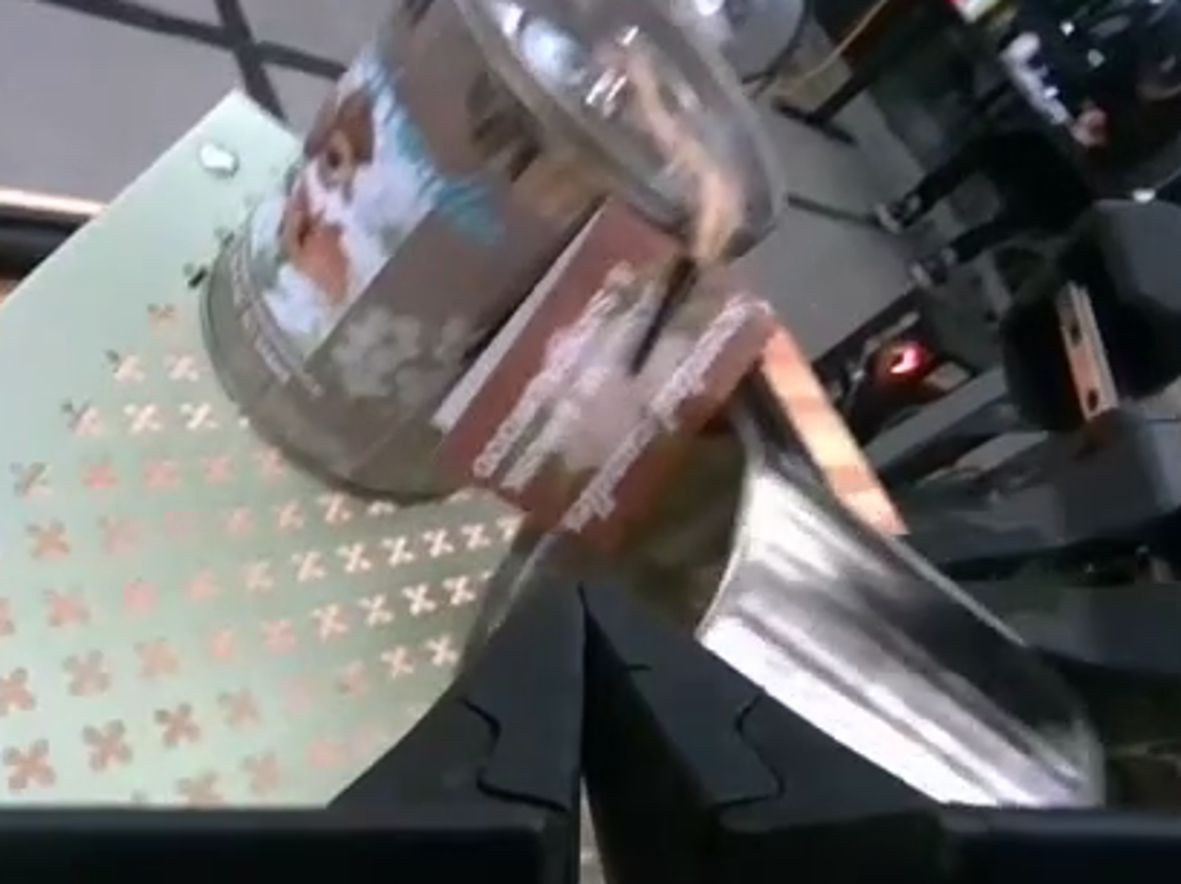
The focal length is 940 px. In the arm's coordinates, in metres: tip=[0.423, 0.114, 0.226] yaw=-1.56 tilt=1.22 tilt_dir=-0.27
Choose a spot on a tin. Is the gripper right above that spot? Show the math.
Tin: at (477, 140)
Going straight down, the gripper lands at: (268, 849)
Error right in the picture ≈ -0.022 m (measured parallel to the ground, though from here the point appears right of the landing spot)
Error up in the picture ≈ 0.081 m
Picture right, in the arm's axes = (cos(yaw), sin(yaw)) = (cos(-1.56), sin(-1.56)) = (0.011, -1.000)
Picture up, in the arm's axes = (-sin(yaw), cos(yaw)) = (1.000, 0.011)
Move = error right * picture right + error up * picture up = -0.022 * (0.011, -1.000) + 0.081 * (1.000, 0.011) = (0.081, 0.023) m
New position = tip + move = (0.423, 0.114) + (0.081, 0.023) = (0.504, 0.137) m
Length of the move = sqrt(0.081^2 + 0.023^2) = 0.084 m
Lined up (within 0.02 m)? 0.084 >= 0.02, so no
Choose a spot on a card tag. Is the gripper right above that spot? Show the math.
Card tag: at (567, 426)
Going straight down, the gripper lands at: (268, 849)
Error right in the picture ≈ 0.016 m
Error up in the picture ≈ 0.059 m
Picture right, in the arm's axes = (cos(yaw), sin(yaw)) = (cos(-1.56), sin(-1.56)) = (0.011, -1.000)
Picture up, in the arm's axes = (-sin(yaw), cos(yaw)) = (1.000, 0.011)
Move = error right * picture right + error up * picture up = 0.016 * (0.011, -1.000) + 0.059 * (1.000, 0.011) = (0.059, -0.015) m
New position = tip + move = (0.423, 0.114) + (0.059, -0.015) = (0.482, 0.099) m
Length of the move = sqrt(0.059^2 + (-0.015)^2) = 0.061 m
Lined up (within 0.02 m)? 0.061 >= 0.02, so no
